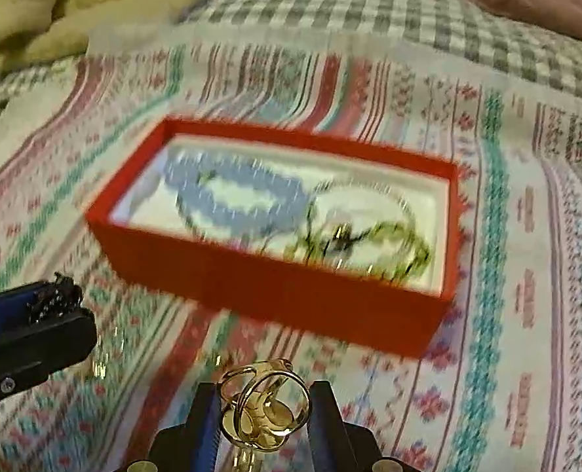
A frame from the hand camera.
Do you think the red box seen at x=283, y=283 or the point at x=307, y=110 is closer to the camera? the red box seen at x=283, y=283
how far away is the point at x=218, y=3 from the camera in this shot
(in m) ~0.45 metres
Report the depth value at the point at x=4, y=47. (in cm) ~50 centimetres
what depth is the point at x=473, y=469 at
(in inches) ~6 inches
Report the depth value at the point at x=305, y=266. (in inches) ~6 inches
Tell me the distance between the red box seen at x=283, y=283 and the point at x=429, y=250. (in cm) ~7 centimetres
